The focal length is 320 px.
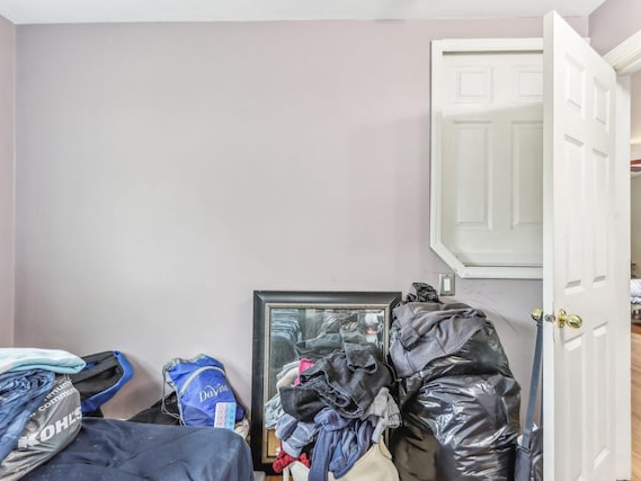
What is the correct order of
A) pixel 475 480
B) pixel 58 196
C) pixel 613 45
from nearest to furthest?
pixel 475 480
pixel 613 45
pixel 58 196

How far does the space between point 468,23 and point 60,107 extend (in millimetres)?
2333

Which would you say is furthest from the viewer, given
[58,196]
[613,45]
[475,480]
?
[58,196]

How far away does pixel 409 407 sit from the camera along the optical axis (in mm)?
1363

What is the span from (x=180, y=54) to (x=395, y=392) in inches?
82.3

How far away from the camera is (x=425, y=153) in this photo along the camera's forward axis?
1.73 m

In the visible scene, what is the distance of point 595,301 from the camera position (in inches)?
52.6

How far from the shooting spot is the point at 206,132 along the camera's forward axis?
5.85 feet

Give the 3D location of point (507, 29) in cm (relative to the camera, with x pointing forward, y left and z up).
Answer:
(170, -103, 116)

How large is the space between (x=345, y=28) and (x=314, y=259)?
129 centimetres

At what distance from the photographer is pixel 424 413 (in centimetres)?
131

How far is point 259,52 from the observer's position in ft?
5.80

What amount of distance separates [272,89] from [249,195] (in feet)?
1.98

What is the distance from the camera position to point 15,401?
93cm

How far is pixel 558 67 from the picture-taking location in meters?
1.15

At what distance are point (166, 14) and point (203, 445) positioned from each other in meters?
2.07

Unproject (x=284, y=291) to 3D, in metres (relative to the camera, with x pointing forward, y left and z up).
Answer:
(1.75, 0.20, -0.28)

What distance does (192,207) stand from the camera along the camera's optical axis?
5.86 feet

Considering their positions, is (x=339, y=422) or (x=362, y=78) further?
(x=362, y=78)

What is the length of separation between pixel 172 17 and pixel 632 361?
198 inches

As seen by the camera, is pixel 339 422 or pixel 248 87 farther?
pixel 248 87

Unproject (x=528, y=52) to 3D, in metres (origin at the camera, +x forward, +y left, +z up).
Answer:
(1.66, -1.12, 1.01)
